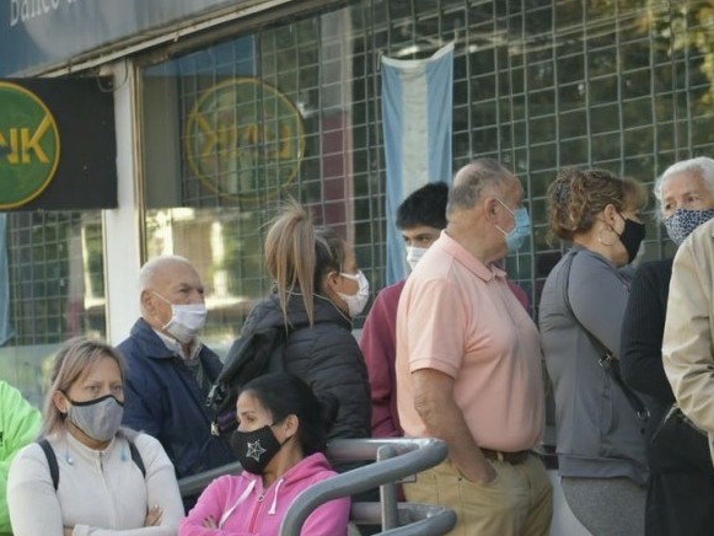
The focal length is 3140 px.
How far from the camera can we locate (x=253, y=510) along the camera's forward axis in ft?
30.9

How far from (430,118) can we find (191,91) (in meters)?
3.57

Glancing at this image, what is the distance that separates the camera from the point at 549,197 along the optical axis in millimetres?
11050

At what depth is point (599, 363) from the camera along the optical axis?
34.7 feet

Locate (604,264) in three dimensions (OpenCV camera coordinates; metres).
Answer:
(0.83, -0.01, 10.59)

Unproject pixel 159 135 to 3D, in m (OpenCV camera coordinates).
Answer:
(-1.17, -0.78, 18.59)

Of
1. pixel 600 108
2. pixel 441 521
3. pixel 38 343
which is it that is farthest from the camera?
pixel 38 343

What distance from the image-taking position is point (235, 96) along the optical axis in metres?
17.5

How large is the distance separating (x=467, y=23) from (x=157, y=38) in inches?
139

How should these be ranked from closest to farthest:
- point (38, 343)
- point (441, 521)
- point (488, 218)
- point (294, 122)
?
point (441, 521), point (488, 218), point (294, 122), point (38, 343)

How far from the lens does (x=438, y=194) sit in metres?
12.2

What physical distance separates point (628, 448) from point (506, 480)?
0.42m

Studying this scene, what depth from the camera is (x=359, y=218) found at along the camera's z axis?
1578 centimetres

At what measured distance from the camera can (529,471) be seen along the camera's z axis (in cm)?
1065

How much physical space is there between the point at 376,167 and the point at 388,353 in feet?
12.5

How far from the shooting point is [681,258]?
9.16 m

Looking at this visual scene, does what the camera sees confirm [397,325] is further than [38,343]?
No

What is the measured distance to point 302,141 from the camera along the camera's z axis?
16515mm

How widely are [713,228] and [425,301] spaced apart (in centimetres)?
155

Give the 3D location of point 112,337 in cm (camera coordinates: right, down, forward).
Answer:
(-151, 43, 1935)

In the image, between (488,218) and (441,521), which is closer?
(441,521)

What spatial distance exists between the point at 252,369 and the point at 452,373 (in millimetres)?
796

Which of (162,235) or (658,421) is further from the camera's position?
(162,235)
